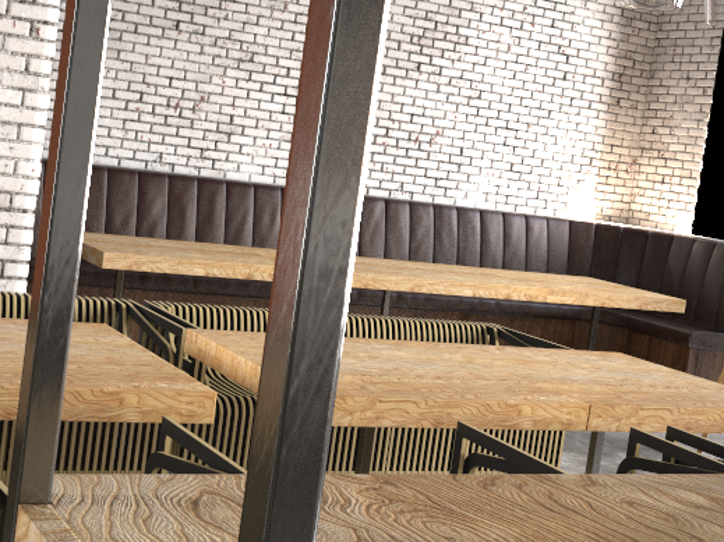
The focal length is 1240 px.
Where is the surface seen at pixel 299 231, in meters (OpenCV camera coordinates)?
(-0.04, -0.02, 0.79)

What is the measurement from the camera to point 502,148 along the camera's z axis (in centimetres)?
1035

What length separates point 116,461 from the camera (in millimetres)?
4545

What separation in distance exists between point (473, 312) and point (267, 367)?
8.44 m

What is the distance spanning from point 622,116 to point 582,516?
9.67 meters

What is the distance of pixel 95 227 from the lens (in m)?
8.15

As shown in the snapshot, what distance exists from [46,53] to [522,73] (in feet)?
20.1

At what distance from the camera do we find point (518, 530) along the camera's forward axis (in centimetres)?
150

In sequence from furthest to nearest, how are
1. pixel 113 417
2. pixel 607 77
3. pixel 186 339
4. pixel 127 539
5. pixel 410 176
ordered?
pixel 607 77 → pixel 410 176 → pixel 186 339 → pixel 113 417 → pixel 127 539

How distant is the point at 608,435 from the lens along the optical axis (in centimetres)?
745

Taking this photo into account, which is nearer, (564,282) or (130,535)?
(130,535)

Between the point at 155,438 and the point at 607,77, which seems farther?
the point at 607,77

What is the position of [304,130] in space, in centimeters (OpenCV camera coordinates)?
(-4, -9, 79)

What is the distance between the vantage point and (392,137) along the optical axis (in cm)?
981

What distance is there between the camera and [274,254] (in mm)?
7718

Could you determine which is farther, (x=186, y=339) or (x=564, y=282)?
(x=564, y=282)

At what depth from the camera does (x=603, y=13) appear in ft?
34.9

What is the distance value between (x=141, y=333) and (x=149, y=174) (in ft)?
11.1

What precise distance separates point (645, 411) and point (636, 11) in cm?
734

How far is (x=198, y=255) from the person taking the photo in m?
6.99

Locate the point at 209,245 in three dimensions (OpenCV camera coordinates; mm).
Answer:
(-950, -157, 7678)

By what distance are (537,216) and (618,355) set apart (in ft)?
16.0

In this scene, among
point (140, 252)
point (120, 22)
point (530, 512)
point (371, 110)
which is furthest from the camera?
point (120, 22)
